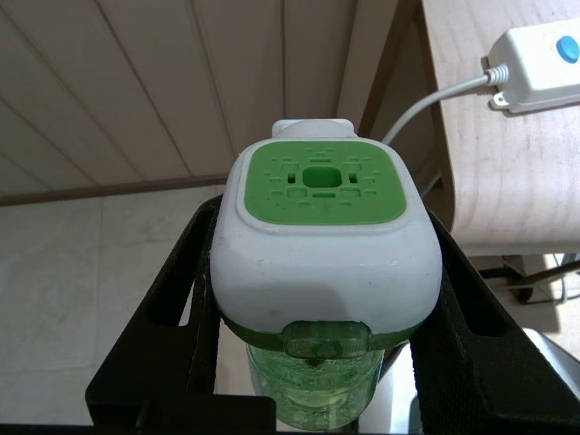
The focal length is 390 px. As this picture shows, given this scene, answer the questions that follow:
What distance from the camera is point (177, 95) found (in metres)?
0.70

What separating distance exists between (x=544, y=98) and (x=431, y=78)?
0.253 feet

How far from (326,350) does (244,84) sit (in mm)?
662

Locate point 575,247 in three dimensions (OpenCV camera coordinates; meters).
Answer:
(0.216, 0.023, 0.301)

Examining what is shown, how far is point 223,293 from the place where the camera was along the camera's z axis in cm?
8.5

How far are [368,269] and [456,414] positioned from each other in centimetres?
3.4

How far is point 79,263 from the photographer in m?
1.02

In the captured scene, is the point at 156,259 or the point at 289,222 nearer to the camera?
the point at 289,222

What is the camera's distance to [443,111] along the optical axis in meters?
0.29

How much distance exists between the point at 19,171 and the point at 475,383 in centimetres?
107.8

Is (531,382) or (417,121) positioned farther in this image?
(417,121)

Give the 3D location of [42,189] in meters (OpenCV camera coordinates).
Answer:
(-0.647, -0.073, 0.997)

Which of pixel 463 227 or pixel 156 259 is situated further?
pixel 156 259

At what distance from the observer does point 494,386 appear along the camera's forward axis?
71 mm

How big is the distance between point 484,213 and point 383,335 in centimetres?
22.2

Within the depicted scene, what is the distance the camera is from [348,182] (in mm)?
93

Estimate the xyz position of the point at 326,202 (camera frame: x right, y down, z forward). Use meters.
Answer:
(0.008, -0.003, 0.088)

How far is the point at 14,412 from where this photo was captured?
3.054 ft

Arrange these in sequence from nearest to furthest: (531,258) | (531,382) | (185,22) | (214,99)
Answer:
(531,382)
(185,22)
(214,99)
(531,258)

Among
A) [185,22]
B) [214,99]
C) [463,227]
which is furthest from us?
[214,99]

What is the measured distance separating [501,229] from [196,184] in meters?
0.87

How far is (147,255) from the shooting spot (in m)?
1.02

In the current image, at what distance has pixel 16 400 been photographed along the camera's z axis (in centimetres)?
93.7
